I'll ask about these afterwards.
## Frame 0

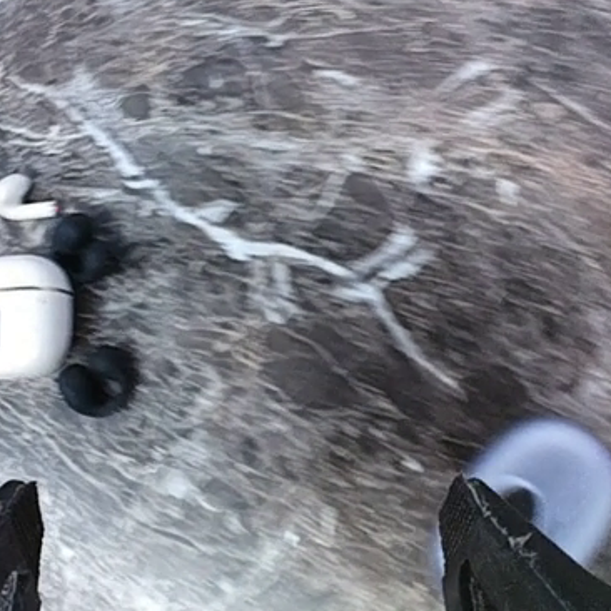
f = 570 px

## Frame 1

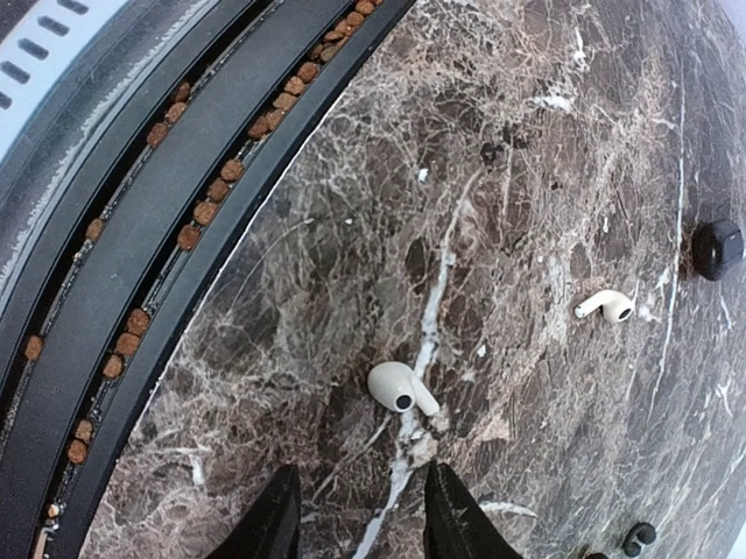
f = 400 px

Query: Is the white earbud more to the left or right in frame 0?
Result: left
